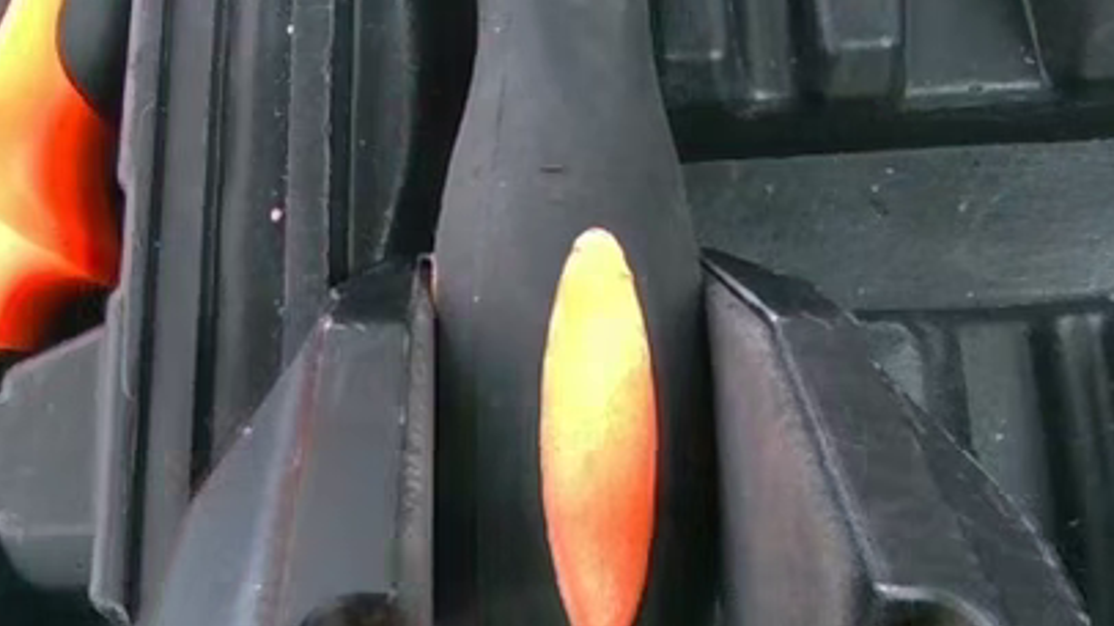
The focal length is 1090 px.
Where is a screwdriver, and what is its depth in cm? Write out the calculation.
Position in the image: (569, 481)
Edge pixels: (445, 204), (684, 204)
Apparent size = 684 − 445 = 239 px
Actual size ≈ 1.8 cm
Distance = focal length × actual size ÷ apparent size = 1090 × 1.8 ÷ 239 = 8.2 cm
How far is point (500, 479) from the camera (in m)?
0.08
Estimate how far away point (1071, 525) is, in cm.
9.2
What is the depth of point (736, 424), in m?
0.07
